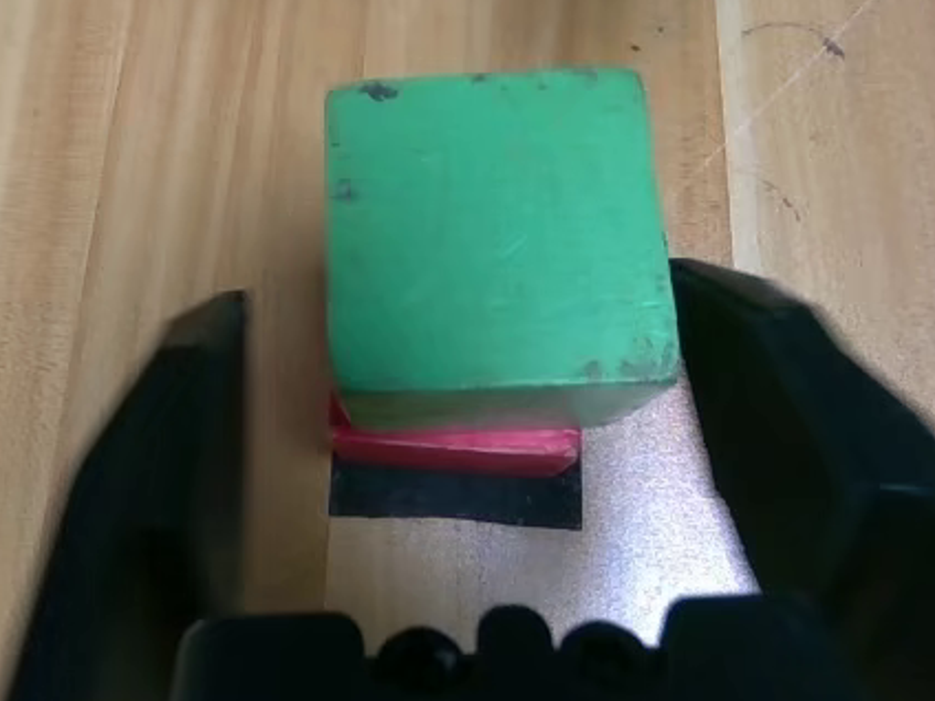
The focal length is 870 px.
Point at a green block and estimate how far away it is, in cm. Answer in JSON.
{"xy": [499, 294], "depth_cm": 10.4}
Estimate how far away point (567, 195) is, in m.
0.11
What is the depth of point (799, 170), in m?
0.19
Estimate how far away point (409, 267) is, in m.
0.11
